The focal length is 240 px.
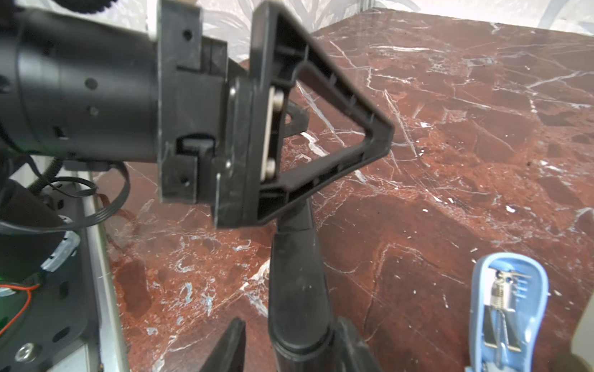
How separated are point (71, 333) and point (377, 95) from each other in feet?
1.283

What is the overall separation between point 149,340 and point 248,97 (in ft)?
0.581

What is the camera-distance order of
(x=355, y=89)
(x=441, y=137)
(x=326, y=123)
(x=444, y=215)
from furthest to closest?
(x=326, y=123)
(x=441, y=137)
(x=444, y=215)
(x=355, y=89)

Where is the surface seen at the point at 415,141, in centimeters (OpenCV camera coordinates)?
(13.0, -4.6, 27.4)

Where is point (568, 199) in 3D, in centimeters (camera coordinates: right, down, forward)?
(22.1, 1.0, 20.7)

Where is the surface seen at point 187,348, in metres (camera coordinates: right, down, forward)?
(-0.073, 0.101, 0.157)

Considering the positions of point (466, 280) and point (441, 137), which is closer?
point (466, 280)

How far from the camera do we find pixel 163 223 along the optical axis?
0.231 meters

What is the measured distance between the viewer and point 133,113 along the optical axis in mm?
95

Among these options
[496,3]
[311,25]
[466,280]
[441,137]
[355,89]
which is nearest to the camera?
[355,89]

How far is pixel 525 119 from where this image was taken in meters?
0.280

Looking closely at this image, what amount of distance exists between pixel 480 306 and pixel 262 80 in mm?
145

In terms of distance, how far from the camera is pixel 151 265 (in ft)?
0.657

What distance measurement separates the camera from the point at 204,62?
3.31 inches

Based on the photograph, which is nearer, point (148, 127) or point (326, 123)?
point (148, 127)

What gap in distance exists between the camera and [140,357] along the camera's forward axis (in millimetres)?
155

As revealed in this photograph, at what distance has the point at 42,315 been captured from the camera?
0.551ft

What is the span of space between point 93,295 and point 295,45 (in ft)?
0.740

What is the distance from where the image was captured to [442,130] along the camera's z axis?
0.282m

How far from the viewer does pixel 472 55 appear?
0.400m

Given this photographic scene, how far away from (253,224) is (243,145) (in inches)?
1.02

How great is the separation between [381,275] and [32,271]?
27.0cm

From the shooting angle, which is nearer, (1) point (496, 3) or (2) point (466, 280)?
(2) point (466, 280)
